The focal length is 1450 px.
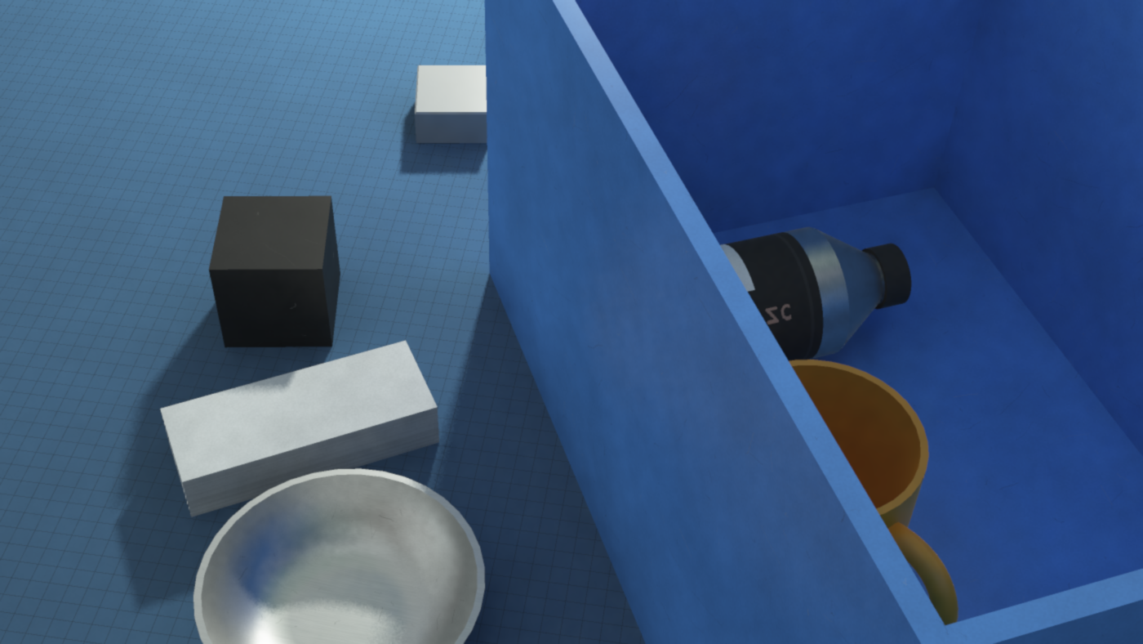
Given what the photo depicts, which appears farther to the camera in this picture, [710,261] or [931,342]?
[931,342]

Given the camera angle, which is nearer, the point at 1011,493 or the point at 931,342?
the point at 1011,493

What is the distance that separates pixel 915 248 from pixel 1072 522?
0.595 feet

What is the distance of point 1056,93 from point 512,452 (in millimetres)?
301

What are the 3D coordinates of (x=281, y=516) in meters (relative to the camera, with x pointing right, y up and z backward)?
(-0.122, -0.082, -0.608)

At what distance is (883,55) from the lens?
0.715 m

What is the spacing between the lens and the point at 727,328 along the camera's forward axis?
1.379ft

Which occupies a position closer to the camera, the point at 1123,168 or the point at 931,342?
the point at 1123,168

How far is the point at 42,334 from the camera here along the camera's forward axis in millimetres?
704

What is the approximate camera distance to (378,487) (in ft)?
2.014

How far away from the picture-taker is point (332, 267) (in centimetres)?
70.7

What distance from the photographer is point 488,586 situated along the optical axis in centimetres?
60.9

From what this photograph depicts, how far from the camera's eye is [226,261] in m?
0.668

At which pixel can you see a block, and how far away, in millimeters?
(276, 271), 667 millimeters

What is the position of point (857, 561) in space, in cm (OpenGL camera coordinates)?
(7.2, -6.0, -36.5)

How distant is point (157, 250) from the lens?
0.748 meters

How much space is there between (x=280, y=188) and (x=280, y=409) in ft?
0.602

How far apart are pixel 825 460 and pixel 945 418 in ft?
1.050
